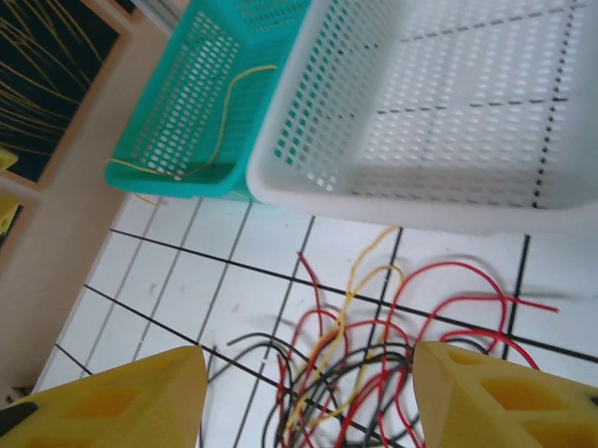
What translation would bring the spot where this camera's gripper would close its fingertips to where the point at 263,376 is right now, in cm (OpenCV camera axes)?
(-3.7, 11.0, 26.4)

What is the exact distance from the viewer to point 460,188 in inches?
12.46

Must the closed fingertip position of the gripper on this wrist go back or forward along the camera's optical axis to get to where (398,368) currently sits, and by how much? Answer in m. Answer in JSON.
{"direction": "forward", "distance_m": 0.194}

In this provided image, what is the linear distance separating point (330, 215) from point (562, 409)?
0.672ft

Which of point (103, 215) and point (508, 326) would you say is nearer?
point (508, 326)

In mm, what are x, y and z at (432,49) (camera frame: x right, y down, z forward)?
(143, -191, 392)

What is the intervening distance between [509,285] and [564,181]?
0.09 m

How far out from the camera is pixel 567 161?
278 millimetres

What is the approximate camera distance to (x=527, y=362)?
0.25 metres

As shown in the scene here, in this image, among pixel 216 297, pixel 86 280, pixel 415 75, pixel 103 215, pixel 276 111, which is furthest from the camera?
pixel 103 215

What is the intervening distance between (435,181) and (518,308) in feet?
0.41

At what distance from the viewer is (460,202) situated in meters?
0.31

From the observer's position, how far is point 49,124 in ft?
1.98

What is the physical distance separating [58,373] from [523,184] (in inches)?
25.78

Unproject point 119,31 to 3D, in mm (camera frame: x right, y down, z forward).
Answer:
(-328, -360, 668)

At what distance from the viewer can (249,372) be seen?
0.37 m

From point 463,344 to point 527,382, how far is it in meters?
0.23

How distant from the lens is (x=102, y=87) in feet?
2.16

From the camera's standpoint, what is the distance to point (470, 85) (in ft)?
1.15

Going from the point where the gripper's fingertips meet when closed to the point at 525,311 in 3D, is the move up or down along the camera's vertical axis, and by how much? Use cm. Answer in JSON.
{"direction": "down", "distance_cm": 2.5}

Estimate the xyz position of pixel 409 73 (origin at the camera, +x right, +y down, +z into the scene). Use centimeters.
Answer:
(12.0, -16.7, 39.7)

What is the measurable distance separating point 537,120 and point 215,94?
0.44 m

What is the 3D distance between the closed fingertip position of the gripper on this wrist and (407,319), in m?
0.23

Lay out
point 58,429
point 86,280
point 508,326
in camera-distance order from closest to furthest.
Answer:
point 58,429
point 508,326
point 86,280

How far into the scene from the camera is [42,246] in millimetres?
615

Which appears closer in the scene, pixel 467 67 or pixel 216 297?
pixel 467 67

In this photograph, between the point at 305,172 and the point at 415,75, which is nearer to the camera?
the point at 305,172
